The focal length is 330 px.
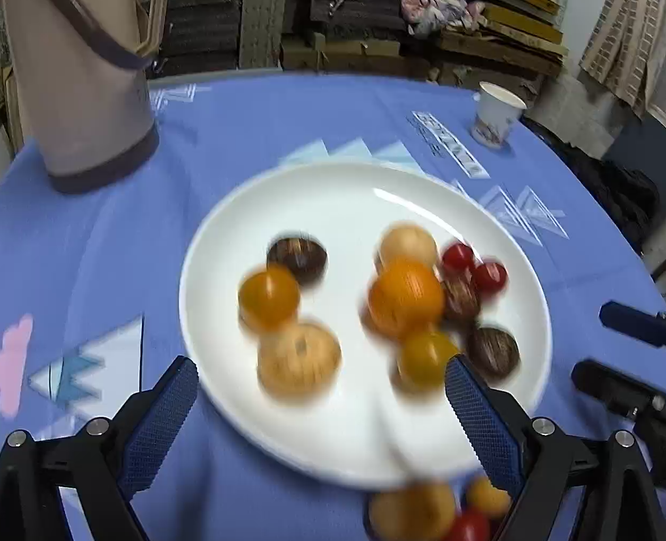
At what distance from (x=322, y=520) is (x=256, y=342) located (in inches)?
4.57

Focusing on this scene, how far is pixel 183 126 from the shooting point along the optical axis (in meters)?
0.369

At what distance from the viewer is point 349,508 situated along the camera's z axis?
0.148 meters

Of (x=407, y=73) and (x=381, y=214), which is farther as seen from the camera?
(x=407, y=73)

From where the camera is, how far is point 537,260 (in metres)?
0.287

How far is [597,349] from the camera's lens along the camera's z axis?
0.744 feet

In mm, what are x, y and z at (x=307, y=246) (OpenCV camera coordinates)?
(-17, -16, 220)

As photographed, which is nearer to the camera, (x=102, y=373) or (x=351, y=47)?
(x=102, y=373)

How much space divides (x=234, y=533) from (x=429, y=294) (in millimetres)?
178

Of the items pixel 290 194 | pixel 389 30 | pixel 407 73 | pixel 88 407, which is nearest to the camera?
pixel 88 407

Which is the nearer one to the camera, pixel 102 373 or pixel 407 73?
pixel 102 373

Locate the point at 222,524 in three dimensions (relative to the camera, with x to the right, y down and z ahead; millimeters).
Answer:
(-59, 139, 132)

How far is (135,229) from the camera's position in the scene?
10.01 inches

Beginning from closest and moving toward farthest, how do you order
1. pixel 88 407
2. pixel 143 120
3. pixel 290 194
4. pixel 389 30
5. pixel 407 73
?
1. pixel 88 407
2. pixel 290 194
3. pixel 143 120
4. pixel 389 30
5. pixel 407 73

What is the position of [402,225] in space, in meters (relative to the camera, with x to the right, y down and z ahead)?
(0.051, -0.033, 0.234)

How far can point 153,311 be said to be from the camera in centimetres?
20.9

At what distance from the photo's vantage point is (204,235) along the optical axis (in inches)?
8.25

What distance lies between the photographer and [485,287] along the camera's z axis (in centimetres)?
21.9

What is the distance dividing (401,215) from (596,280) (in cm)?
24.4

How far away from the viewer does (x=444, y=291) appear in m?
0.212

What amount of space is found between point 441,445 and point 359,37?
4.412 ft

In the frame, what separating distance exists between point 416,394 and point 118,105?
367 millimetres

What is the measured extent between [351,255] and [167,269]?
0.145m
